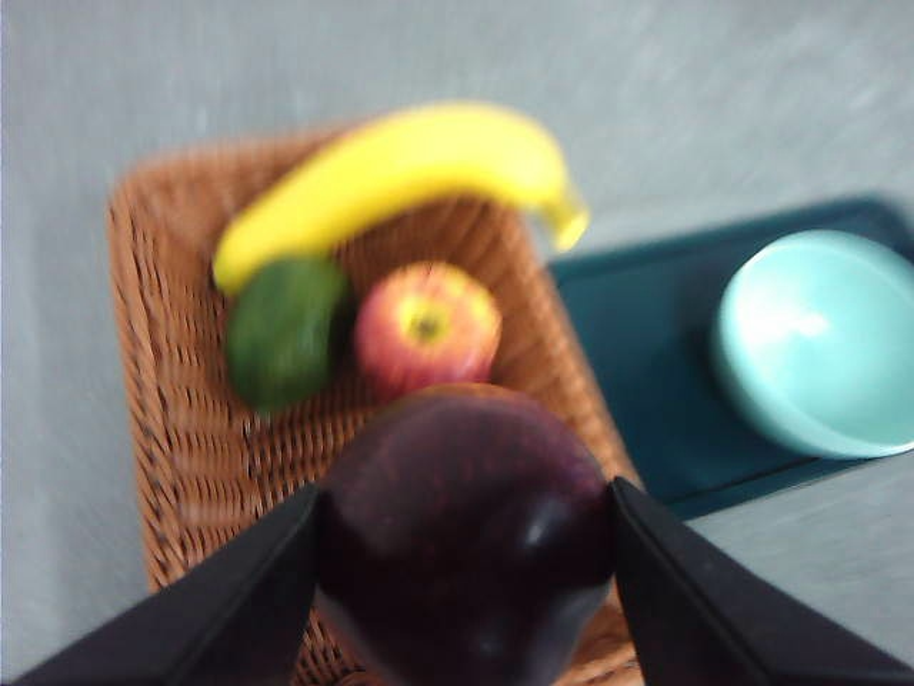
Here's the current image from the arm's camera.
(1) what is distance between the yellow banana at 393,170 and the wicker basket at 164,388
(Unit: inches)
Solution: 5.8
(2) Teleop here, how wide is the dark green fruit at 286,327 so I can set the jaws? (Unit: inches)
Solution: 2.1
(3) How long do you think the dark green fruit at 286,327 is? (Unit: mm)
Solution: 77
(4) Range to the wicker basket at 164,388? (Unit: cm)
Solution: 29.0
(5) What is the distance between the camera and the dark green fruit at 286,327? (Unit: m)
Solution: 0.301
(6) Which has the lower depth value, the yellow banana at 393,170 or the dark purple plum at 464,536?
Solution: dark purple plum
